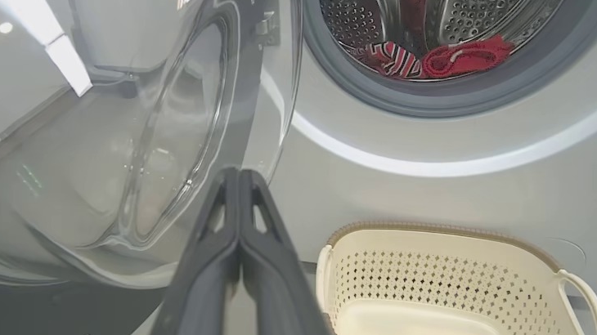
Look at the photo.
which farther the point at x=419, y=40 or the point at x=584, y=43: the point at x=419, y=40
the point at x=563, y=84 depth estimate: 18.4 inches
deeper of the point at x=367, y=190 and the point at x=581, y=45: the point at x=367, y=190
